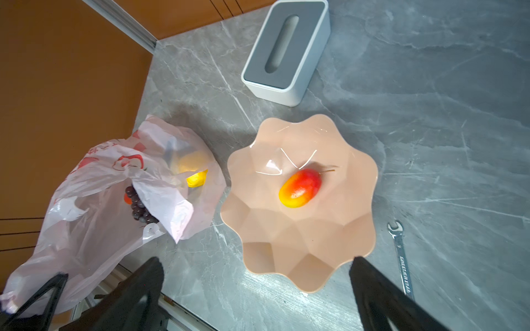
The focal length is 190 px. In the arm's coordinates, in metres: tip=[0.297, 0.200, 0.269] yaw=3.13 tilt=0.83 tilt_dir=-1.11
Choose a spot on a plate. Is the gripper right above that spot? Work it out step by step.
Plate: at (301, 243)
Where the gripper would land: (325, 231)
Offset right in the image ≈ -0.040 m
Offset up in the image ≈ -0.019 m
Image right, in the arm's axes = (cos(yaw), sin(yaw)) = (cos(3.13), sin(3.13)) = (-1.000, 0.012)
Image up, in the arm's axes = (-sin(yaw), cos(yaw)) = (-0.012, -1.000)
Move = offset right * image right + offset up * image up = -0.040 * (-1.000, 0.012) + (-0.019) * (-0.012, -1.000) = (0.040, 0.019) m
Goal = tip + move = (0.297, 0.200) + (0.040, 0.019) = (0.337, 0.219) m
Length of the move = sqrt(0.040^2 + 0.019^2) = 0.044 m
Lined up (within 0.02 m)? 0.044 >= 0.02, so no
